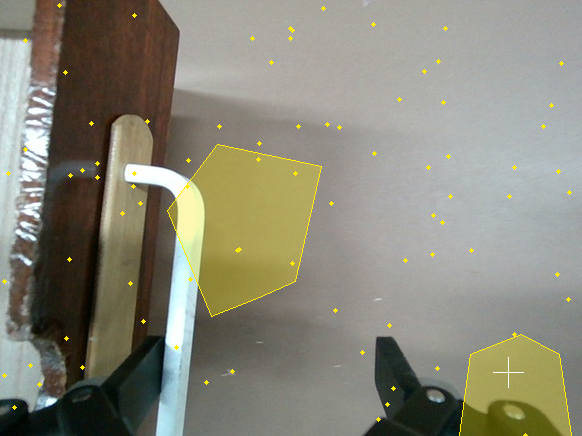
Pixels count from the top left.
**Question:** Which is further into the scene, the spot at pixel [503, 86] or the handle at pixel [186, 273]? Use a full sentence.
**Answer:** Between the spot at pixel [503, 86] and the handle at pixel [186, 273], the greater distance from the camera belongs to the spot at pixel [503, 86].

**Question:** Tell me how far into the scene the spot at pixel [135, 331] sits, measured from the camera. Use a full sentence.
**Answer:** From the lens, the spot at pixel [135, 331] is about 17.1 cm away.

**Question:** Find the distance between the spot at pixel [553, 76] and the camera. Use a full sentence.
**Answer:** The camera sees the spot at pixel [553, 76] at a depth of 26.3 cm.

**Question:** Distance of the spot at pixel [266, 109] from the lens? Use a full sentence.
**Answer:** Relative to the camera, the spot at pixel [266, 109] sits at a depth of 29.1 cm.

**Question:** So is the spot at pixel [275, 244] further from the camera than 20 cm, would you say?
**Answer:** yes

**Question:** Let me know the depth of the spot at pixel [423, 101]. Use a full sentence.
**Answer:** From where the picture was taken, the spot at pixel [423, 101] is about 27.5 cm away.

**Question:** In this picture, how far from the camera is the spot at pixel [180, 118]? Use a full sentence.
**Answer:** The camera is separated from the spot at pixel [180, 118] by 30.1 cm.

